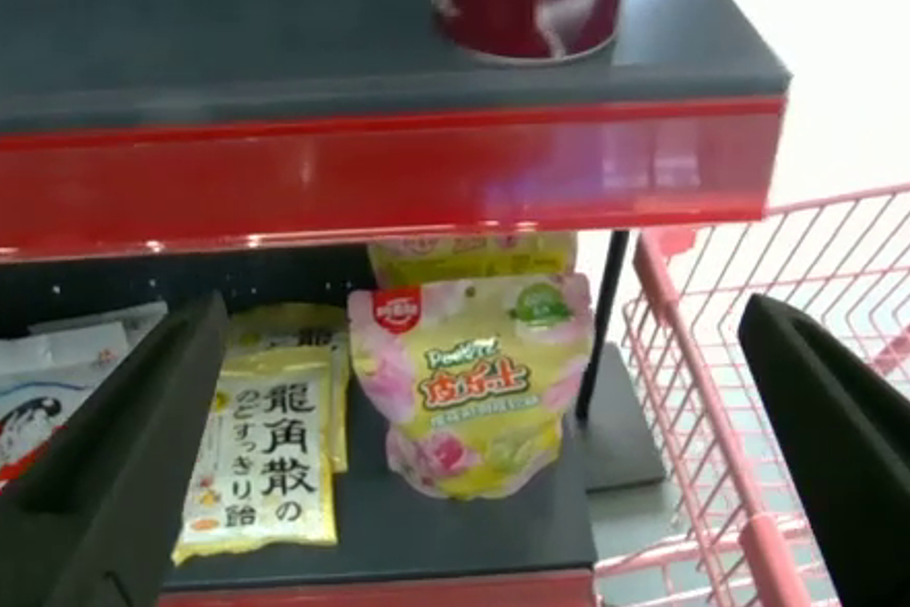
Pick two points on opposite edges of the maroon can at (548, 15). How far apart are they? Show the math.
Physical size ~ 5.7 cm
Endpoints: (438, 15), (618, 15)
Size in pixels = 618 - 438 = 180 px
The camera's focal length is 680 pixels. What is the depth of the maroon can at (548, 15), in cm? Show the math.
Distance from the camera = focal length * physical size / size in pixels = 680 * 5.7 / 180 = 21.5 cm
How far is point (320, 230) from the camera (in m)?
0.218
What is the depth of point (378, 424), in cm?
61.7
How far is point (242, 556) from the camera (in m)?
0.538
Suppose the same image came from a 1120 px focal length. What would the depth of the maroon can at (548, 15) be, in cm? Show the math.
Distance from the camera = focal length * physical size / size in pixels = 1120 * 5.7 / 180 = 35.5 cm
